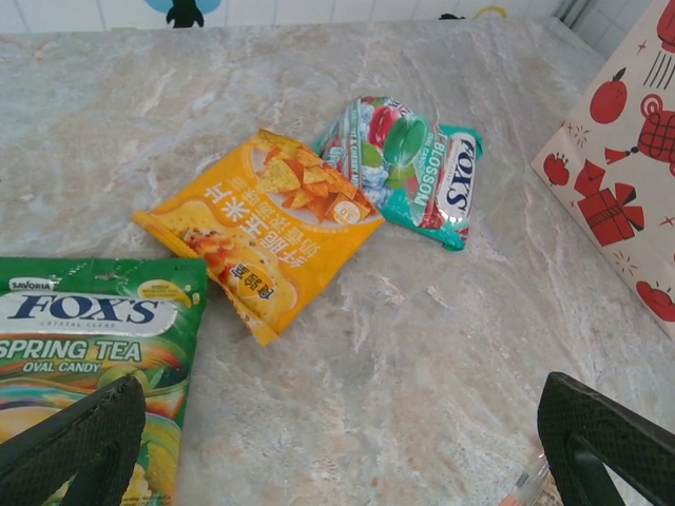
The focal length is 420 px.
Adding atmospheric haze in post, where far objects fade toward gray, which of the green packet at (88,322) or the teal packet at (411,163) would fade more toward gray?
The teal packet.
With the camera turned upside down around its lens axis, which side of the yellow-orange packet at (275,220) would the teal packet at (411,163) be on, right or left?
Left.
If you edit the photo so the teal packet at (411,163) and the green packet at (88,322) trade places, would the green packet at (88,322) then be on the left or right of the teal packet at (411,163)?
Right.
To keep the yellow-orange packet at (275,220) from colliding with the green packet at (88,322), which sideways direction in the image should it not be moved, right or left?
Left.
